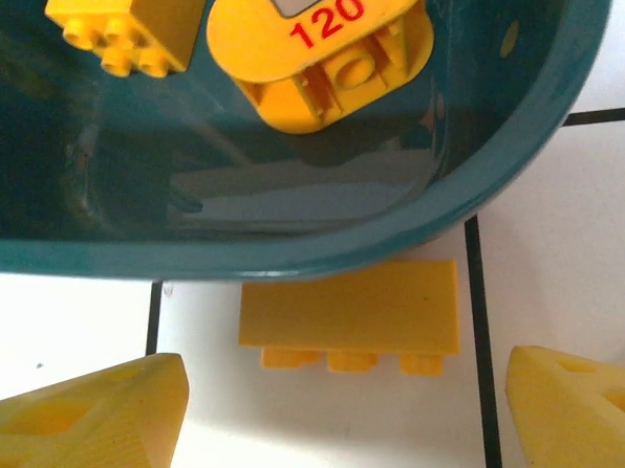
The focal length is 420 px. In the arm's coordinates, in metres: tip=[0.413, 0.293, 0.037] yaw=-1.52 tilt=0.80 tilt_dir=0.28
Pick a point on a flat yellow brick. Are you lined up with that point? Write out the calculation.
Flat yellow brick: at (349, 319)
Spot straight below the gripper: (344, 373)
Gap right in the picture ~ 0.004 m
Gap up in the picture ~ 0.012 m
Picture right, in the arm's axes = (cos(yaw), sin(yaw)) = (cos(-1.52), sin(-1.52)) = (0.051, -0.999)
Picture up, in the arm's axes = (-sin(yaw), cos(yaw)) = (0.999, 0.051)
Move = gap right * picture right + gap up * picture up = 0.004 * (0.051, -0.999) + 0.012 * (0.999, 0.051) = (0.012, -0.003) m
New position = tip + move = (0.413, 0.293) + (0.012, -0.003) = (0.425, 0.290) m
Distance to move = sqrt(0.012**2 + (-0.003)**2) = 0.012 m
Lined up (within 0.02 m)? 0.012 < 0.02, so yes
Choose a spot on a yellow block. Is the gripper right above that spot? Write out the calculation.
Yellow block: at (126, 13)
Spot straight below the gripper: (344, 373)
Gap right in the picture ~ -0.060 m
Gap up in the picture ~ 0.102 m
Picture right, in the arm's axes = (cos(yaw), sin(yaw)) = (cos(-1.52), sin(-1.52)) = (0.051, -0.999)
Picture up, in the arm's axes = (-sin(yaw), cos(yaw)) = (0.999, 0.051)
Move = gap right * picture right + gap up * picture up = -0.060 * (0.051, -0.999) + 0.102 * (0.999, 0.051) = (0.099, 0.065) m
New position = tip + move = (0.413, 0.293) + (0.099, 0.065) = (0.512, 0.358) m
Distance to move = sqrt(0.099**2 + 0.065**2) = 0.118 m
Lined up (within 0.02 m)? 0.118 >= 0.02, so no
